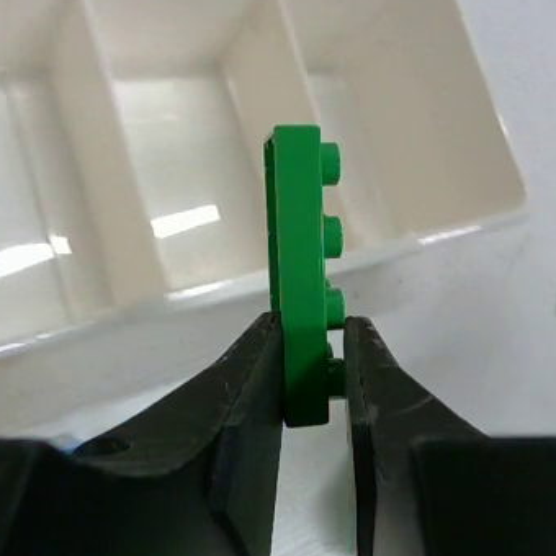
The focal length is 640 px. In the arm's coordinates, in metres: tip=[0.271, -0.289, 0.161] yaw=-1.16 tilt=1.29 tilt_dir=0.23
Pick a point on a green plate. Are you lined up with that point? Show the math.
Green plate: pixel (301, 269)
Going straight down, the gripper lands at: (147, 406)
Error right in the image: about -0.013 m (measured parallel to the ground, though from here the point appears right of the landing spot)
Error up in the image: about 0.009 m
Image right, in the arm's axes = (cos(yaw), sin(yaw)) = (cos(-1.16), sin(-1.16)) = (0.399, -0.917)
Image up, in the arm's axes = (-sin(yaw), cos(yaw)) = (0.917, 0.399)
Move = error right * image right + error up * image up = -0.013 * (0.399, -0.917) + 0.009 * (0.917, 0.399) = (0.003, 0.016) m
Target = tip + move = (0.271, -0.289) + (0.003, 0.016) = (0.274, -0.273) m
Distance to move = sqrt(0.003^2 + 0.016^2) = 0.016 m
Lined up (within 0.02 m)? 0.016 < 0.02, so yes
